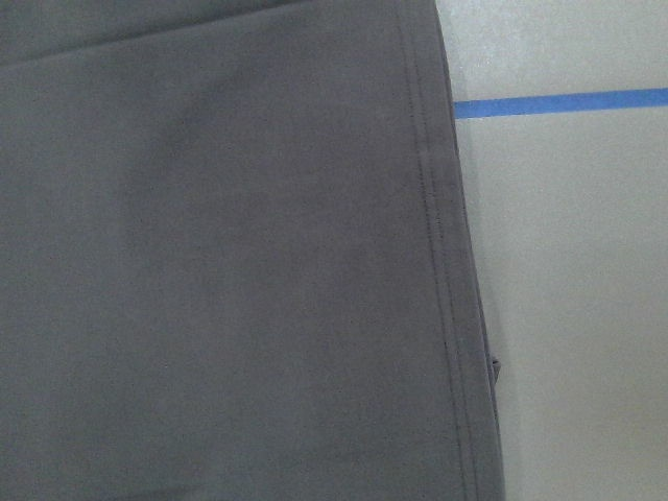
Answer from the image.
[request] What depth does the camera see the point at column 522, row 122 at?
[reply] approx. 0.274m
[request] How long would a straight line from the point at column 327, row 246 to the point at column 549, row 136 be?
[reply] approx. 0.140m
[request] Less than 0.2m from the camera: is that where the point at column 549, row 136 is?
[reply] nope
